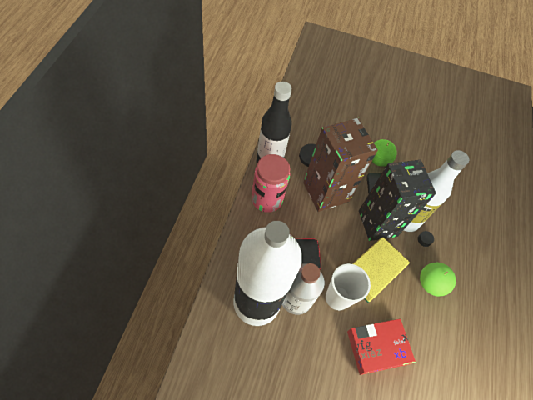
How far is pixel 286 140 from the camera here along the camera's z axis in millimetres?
852

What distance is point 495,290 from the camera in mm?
854

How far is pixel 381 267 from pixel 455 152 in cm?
25.1

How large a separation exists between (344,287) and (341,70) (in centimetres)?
59.7

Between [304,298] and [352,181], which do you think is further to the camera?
[352,181]

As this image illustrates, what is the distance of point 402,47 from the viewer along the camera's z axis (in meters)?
2.450

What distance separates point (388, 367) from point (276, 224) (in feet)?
1.260

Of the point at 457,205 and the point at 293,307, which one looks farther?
the point at 457,205

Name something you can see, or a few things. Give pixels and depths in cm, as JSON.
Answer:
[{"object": "cap", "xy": [425, 238], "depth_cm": 87.9}, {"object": "box", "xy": [338, 163], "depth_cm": 74.5}]

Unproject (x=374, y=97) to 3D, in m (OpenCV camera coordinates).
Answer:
(0.276, -0.264, 1.084)

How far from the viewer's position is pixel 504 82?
1161 millimetres

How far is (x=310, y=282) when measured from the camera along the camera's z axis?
2.217 feet

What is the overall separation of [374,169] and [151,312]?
1.029m

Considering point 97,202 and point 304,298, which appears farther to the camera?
point 97,202

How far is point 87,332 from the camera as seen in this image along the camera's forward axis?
118.7 cm

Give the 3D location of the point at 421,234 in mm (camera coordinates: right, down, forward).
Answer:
(324, 72, 883)

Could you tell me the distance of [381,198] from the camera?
796 millimetres

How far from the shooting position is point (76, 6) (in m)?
2.343
